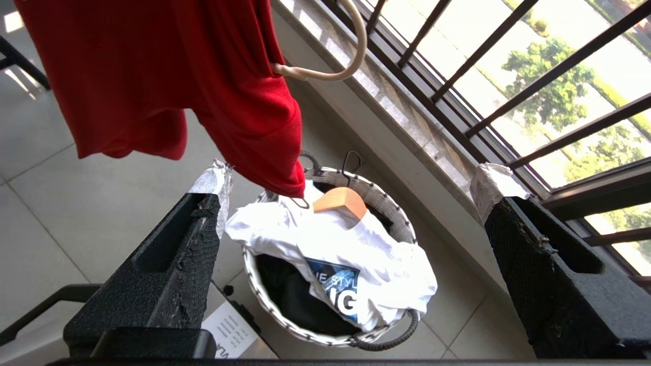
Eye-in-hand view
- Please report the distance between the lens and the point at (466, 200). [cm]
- roughly 89.9 centimetres
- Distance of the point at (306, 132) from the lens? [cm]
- roughly 117.7 centimetres
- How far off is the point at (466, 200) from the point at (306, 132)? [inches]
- roughly 22.9 inches
